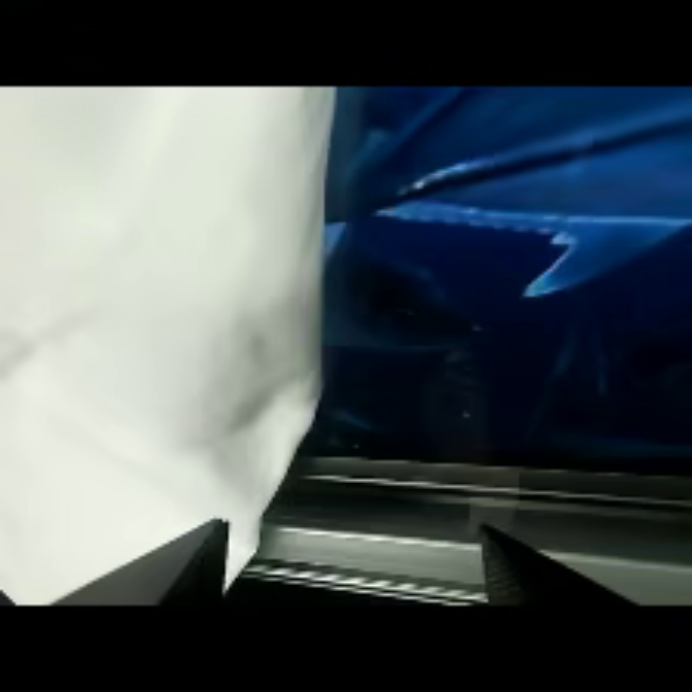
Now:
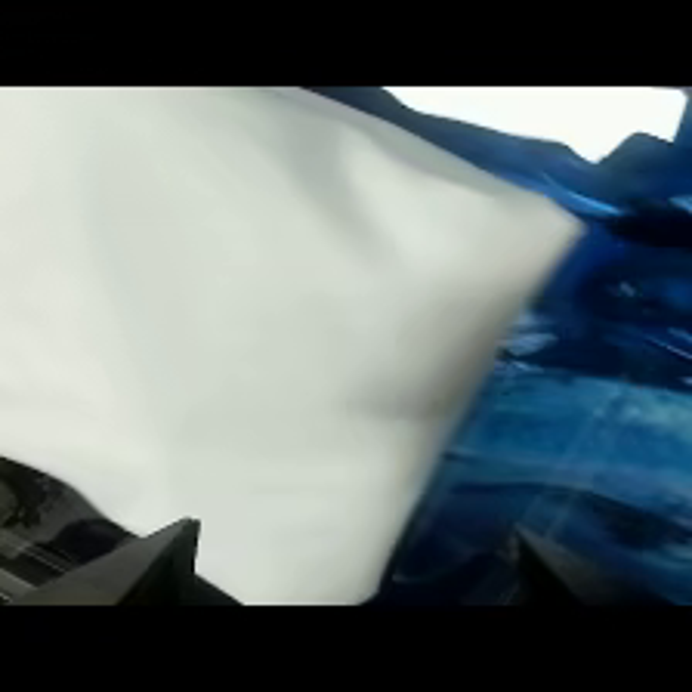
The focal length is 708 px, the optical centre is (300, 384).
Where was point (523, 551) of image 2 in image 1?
on the gripper
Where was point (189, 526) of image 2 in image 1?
on the gripper
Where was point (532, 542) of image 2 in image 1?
on the gripper
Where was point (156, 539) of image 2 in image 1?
on the gripper
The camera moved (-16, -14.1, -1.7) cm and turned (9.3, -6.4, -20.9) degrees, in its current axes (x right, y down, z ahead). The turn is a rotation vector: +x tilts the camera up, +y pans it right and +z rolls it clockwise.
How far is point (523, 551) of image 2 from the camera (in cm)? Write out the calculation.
Same point in image 1: it moves with the camera, so can't triangulate
Depth ~ 15.1 cm
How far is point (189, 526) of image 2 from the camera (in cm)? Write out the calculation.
Same point in image 1: it moves with the camera, so can't triangulate
Depth ~ 15.9 cm
